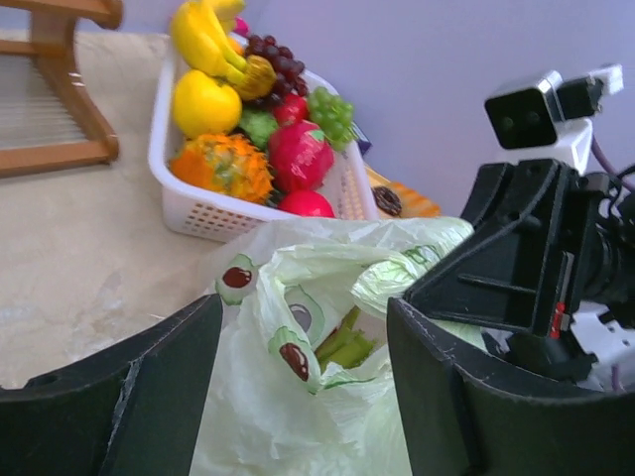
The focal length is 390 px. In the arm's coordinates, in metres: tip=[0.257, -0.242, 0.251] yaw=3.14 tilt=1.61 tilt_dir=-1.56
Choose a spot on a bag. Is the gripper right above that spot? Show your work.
Bag: pixel (281, 416)
Spot straight below the gripper: (161, 460)
Error right in the image ≈ 0.036 m
Error up in the image ≈ -0.005 m (measured in the arm's xy plane; from this camera angle, the point appears above the landing spot)
Image right, in the arm's axes = (cos(yaw), sin(yaw)) = (cos(3.14), sin(3.14)) = (-1.000, 0.002)
Image up, in the arm's axes = (-sin(yaw), cos(yaw)) = (-0.002, -1.000)
Move = error right × image right + error up × image up = 0.036 × (-1.000, 0.002) + (-0.005) × (-0.002, -1.000) = (-0.036, 0.005) m
Target = tip + move = (0.257, -0.242) + (-0.036, 0.005) = (0.221, -0.237) m
Distance to move = √((-0.036)² + 0.005²) = 0.036 m
Lined up (within 0.02 m)? 0.036 ≥ 0.02, so no
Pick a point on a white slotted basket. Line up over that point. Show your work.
White slotted basket: pixel (196, 212)
Spot straight below the gripper: (161, 460)
Error right in the image ≈ -0.035 m (measured in the arm's xy plane; from this camera angle, the point appears right of the landing spot)
Error up in the image ≈ 0.204 m
Image right, in the arm's axes = (cos(yaw), sin(yaw)) = (cos(3.14), sin(3.14)) = (-1.000, 0.002)
Image up, in the arm's axes = (-sin(yaw), cos(yaw)) = (-0.002, -1.000)
Move = error right × image right + error up × image up = -0.035 × (-1.000, 0.002) + 0.204 × (-0.002, -1.000) = (0.035, -0.204) m
Target = tip + move = (0.257, -0.242) + (0.035, -0.204) = (0.292, -0.446) m
Distance to move = √(0.035² + (-0.204)²) = 0.207 m
Lined up before moving (within 0.02 m)? 0.207 ≥ 0.02, so no
